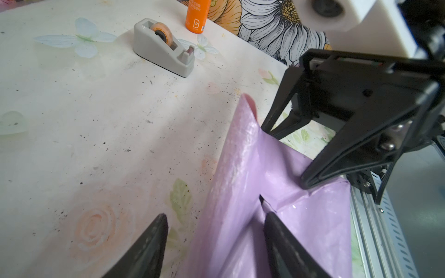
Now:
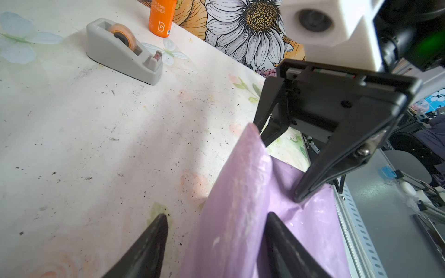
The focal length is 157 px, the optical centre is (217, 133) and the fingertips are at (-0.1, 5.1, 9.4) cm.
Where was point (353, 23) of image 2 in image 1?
[365, 7]
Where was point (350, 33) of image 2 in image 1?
[362, 16]
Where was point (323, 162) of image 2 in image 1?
[333, 150]
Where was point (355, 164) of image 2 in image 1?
[378, 160]
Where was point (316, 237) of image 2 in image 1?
[319, 222]
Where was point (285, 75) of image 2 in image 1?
[308, 65]
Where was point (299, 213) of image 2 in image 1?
[304, 199]
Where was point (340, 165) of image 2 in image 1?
[357, 157]
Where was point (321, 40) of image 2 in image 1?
[335, 26]
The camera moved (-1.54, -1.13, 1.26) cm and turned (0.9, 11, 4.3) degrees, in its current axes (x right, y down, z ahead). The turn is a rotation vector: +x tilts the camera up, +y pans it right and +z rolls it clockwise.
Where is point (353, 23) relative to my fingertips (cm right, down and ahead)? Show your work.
Same point in image 1: (365, 7)
Lens distortion: small
Without the rotation = (365, 7) rotated by (-0.9, -11, -4.3) degrees = (307, 19)
Parallax in x = 307 - 353 = -46 px
Pixels from centre = 307 - 217 = 90 px
Depth = (focal length * move right - pixels from centre * move ahead) / parallax = (157 * (-1.54) - 90 * 1.26) / (-46) = (-241.78 - 113.4) / (-46) = -355.18 / (-46) = 7.7 cm
Right of the camera ≈ 6.8 cm
Down from the camera ≈ -5.1 cm
From the fingertips = (right, down, depth) - fingertips = (6.8, -5.1, 7.7) - (-0.1, 5.1, 9.4) = (6.9, -10.2, -1.7) cm
Between the fingers? no
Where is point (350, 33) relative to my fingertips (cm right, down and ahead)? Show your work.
Same point in image 1: (362, 16)
Lens distortion: small
Without the rotation = (362, 16) rotated by (-0.9, -11, -4.3) degrees = (306, 27)
Parallax in x = 306 - 350 = -44 px
Pixels from centre = 306 - 217 = 89 px
Depth = (focal length * move right - pixels from centre * move ahead) / parallax = (157 * (-1.54) - 89 * 1.26) / (-44) = (-241.78 - 112.14) / (-44) = -353.92 / (-44) = 8.0 cm
Right of the camera ≈ 6.9 cm
Down from the camera ≈ -4.8 cm
From the fingertips = (right, down, depth) - fingertips = (6.9, -4.8, 8.0) - (-0.1, 5.1, 9.4) = (7.0, -9.9, -1.4) cm
Between the fingers? no
